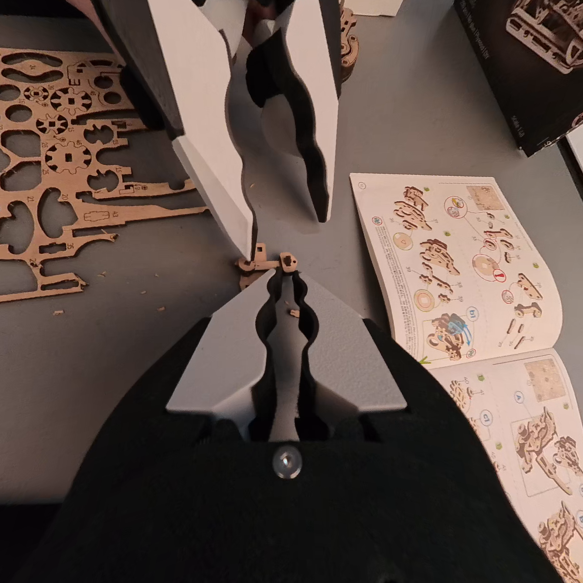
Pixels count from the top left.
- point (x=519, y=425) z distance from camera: 16.6 centimeters
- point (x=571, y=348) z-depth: 19.3 centimeters
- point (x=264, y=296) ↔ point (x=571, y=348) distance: 25.2 centimeters
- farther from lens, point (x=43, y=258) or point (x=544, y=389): Point (x=544, y=389)
